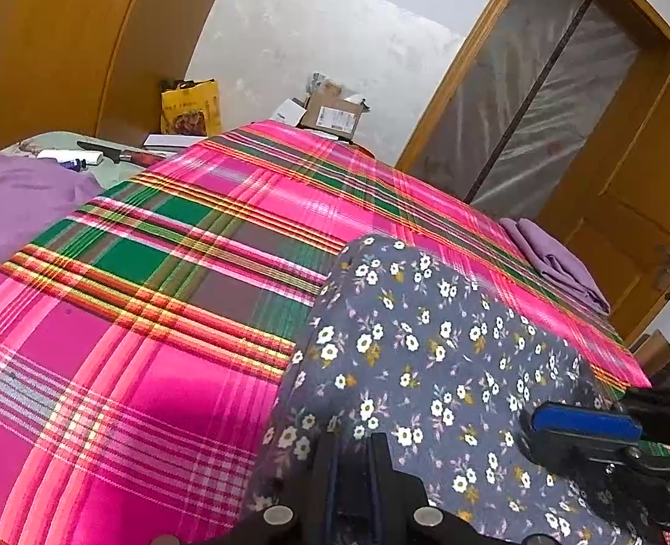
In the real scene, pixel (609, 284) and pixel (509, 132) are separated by 0.92 m, point to point.
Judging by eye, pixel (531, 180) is 1.70 m from the camera.
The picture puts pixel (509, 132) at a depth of 1.59 m.
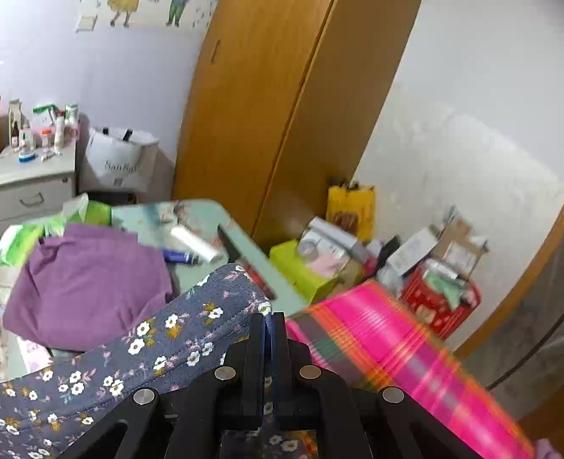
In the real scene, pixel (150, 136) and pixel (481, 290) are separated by 1.74 m, point to point.
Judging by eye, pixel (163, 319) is 0.12 m from the camera.
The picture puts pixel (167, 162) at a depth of 1.47 m.
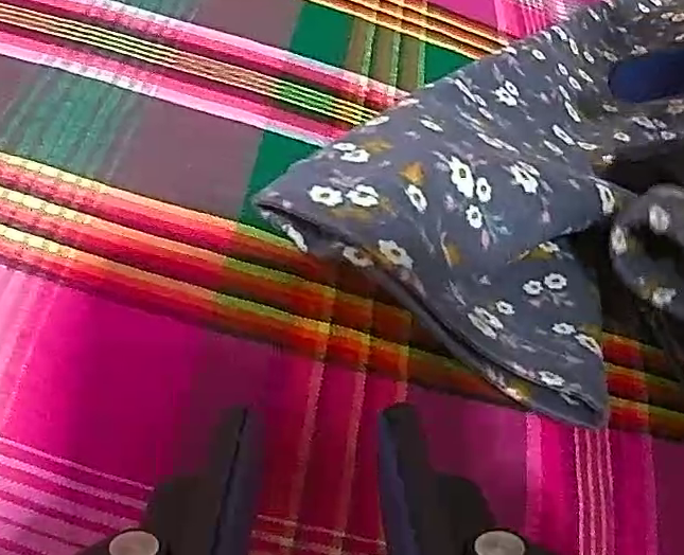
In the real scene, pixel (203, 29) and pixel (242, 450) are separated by 0.15 m, point to point.
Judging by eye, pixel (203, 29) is 0.20 m from the camera.
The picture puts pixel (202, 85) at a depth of 0.19 m.
